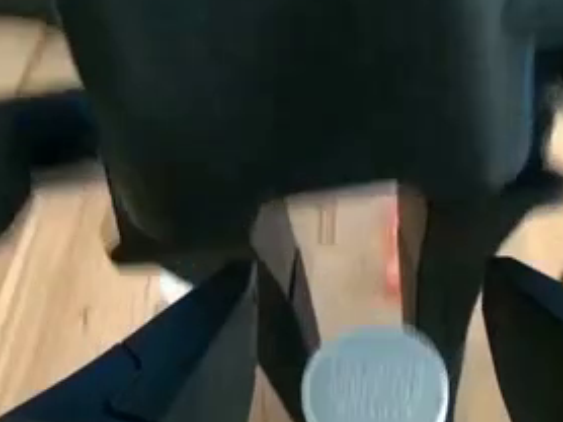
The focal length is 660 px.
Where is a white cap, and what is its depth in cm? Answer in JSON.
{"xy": [375, 382], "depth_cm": 12.2}
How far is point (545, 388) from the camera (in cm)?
8.3
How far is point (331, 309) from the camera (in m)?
0.377
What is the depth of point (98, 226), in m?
0.397
